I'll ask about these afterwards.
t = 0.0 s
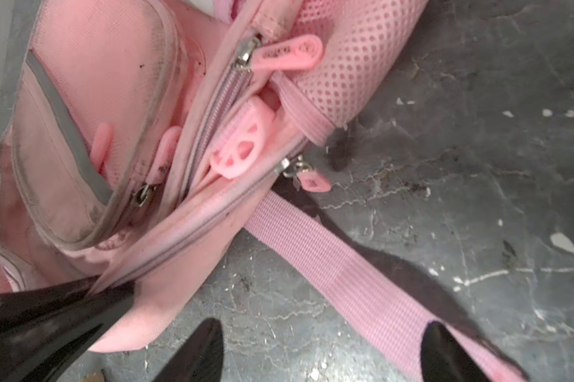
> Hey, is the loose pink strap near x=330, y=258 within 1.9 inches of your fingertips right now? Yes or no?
no
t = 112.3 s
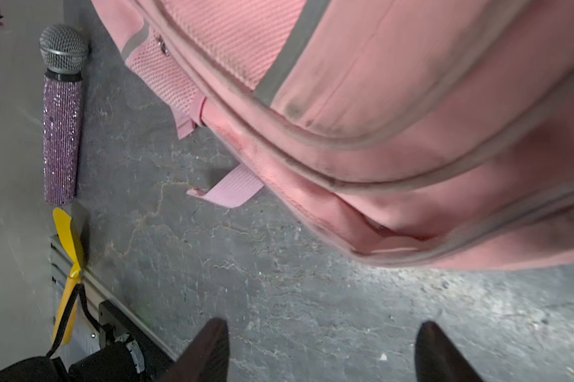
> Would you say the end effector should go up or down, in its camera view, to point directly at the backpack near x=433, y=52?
up
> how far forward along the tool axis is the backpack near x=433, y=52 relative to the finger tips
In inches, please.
2.0 inches
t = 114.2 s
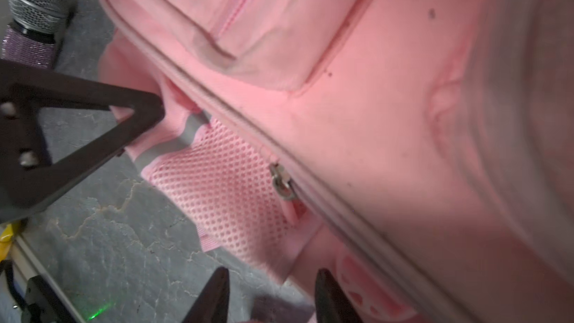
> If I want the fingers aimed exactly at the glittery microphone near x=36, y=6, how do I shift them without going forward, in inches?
left: 10.1 inches, then up: 3.9 inches
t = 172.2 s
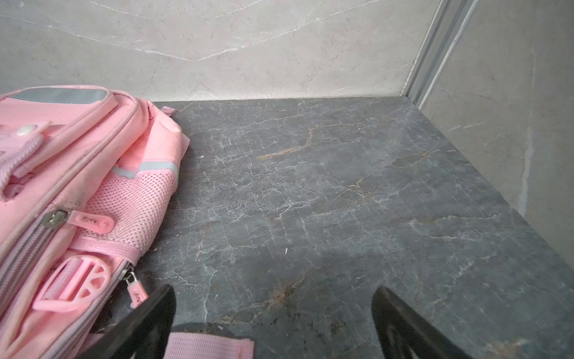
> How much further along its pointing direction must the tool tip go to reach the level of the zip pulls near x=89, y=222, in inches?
2.6 inches
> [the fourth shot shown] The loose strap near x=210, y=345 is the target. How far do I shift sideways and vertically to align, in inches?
left: 1.9 inches, then down: 3.1 inches
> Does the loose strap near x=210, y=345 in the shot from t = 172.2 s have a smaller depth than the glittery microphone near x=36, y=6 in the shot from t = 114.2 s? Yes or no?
yes
